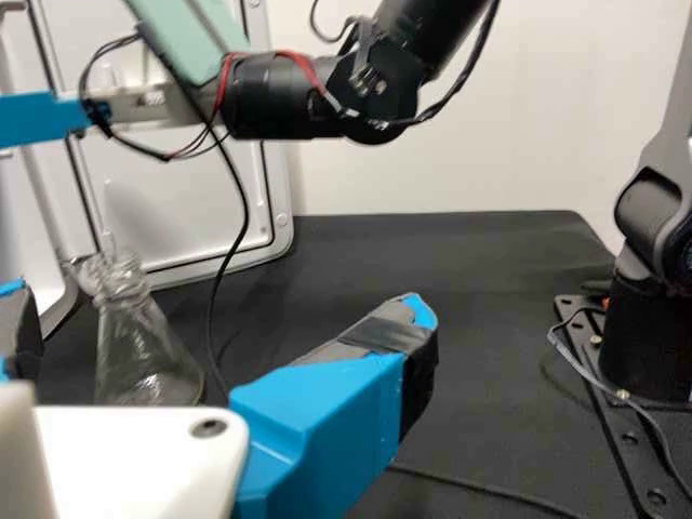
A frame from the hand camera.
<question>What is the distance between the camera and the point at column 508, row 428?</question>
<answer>34.8 centimeters</answer>
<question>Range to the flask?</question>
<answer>35.9 centimeters</answer>
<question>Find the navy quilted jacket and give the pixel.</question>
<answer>I don't see the navy quilted jacket anywhere in the frame.</answer>
